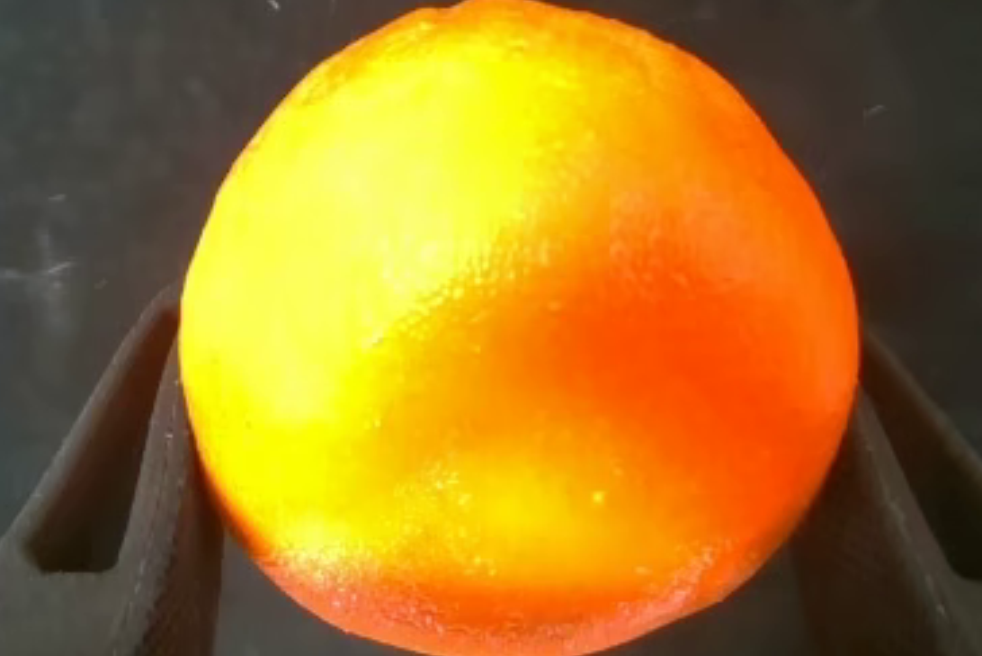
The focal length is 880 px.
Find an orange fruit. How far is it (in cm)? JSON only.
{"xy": [519, 309], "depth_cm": 7.7}
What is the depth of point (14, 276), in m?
0.180
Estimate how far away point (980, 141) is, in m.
0.164
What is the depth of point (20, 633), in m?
0.075
